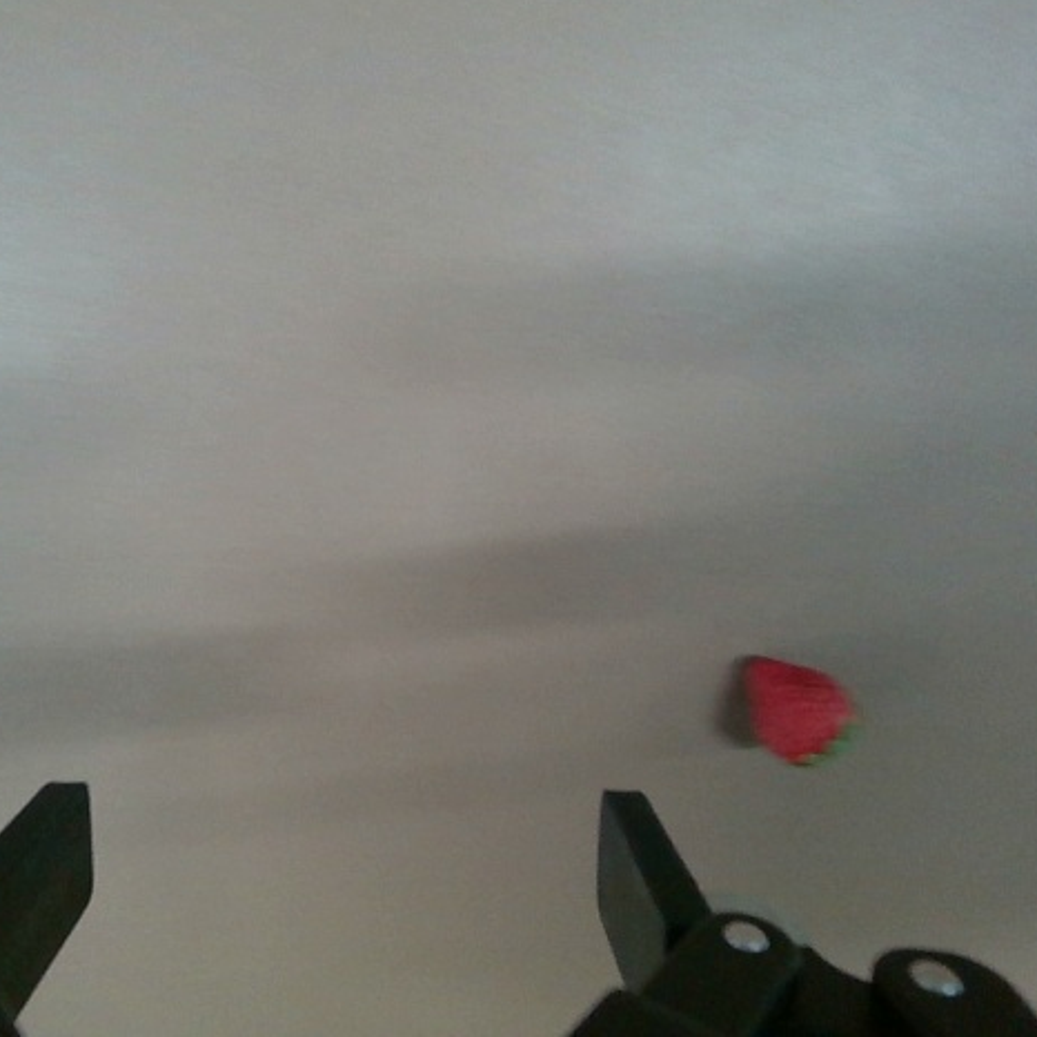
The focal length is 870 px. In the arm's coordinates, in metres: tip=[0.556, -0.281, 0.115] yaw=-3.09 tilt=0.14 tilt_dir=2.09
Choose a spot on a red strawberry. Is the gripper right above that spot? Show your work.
Red strawberry: at (802, 713)
Going straight down, the gripper lands at: (345, 625)
Error right in the picture ≈ 0.145 m
Error up in the picture ≈ -0.028 m
Picture right, in the arm's axes = (cos(yaw), sin(yaw)) = (cos(-3.09), sin(-3.09)) = (-0.999, -0.052)
Picture up, in the arm's axes = (-sin(yaw), cos(yaw)) = (0.052, -0.999)
Move = error right × picture right + error up × picture up = 0.145 × (-0.999, -0.052) + (-0.028) × (0.052, -0.999) = (-0.146, 0.020) m
Goal = tip + move = (0.556, -0.281) + (-0.146, 0.020) = (0.410, -0.261) m
Distance to move = √((-0.146)² + 0.020²) = 0.147 m
Lined up (within 0.02 m)? 0.147 ≥ 0.02, so no
